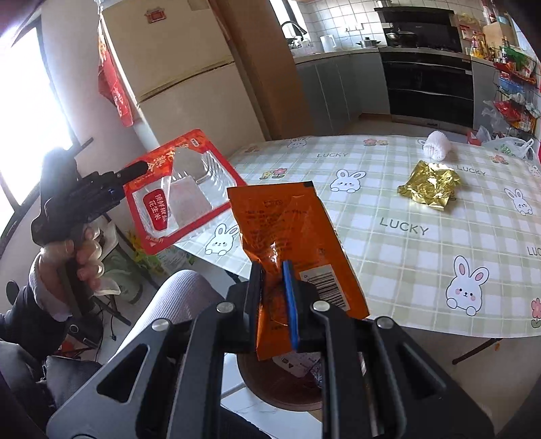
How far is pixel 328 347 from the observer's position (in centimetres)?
6.0

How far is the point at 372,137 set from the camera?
0.589 metres

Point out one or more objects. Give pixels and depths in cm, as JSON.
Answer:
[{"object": "checked table", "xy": [423, 236], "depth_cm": 28.3}, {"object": "orange snack wrapper", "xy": [287, 230], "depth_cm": 15.1}, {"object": "white paper cupcake liner", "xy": [436, 145], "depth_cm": 37.6}, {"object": "crumpled gold foil wrapper", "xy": [429, 184], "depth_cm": 33.5}, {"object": "fridge", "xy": [179, 88], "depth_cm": 62.9}]

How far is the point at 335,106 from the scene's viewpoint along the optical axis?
1485 millimetres

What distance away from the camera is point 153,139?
2.207 ft

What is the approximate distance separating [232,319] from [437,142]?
1.928ft

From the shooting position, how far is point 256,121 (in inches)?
36.77

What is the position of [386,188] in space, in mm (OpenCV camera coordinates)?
(250, -60, 396)

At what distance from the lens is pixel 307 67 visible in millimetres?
1121

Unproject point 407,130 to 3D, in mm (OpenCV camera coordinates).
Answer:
(1270, -796, 1509)

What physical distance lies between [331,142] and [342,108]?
4.024 feet

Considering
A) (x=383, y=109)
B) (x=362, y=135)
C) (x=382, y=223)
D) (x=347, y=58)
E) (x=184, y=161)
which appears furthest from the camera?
(x=383, y=109)

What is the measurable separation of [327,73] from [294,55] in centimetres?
82.9

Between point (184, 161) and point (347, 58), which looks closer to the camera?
point (184, 161)

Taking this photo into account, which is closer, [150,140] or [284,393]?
[284,393]

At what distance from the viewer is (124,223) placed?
1111mm

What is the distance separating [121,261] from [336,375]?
1317mm

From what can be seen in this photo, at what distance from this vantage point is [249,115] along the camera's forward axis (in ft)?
2.938
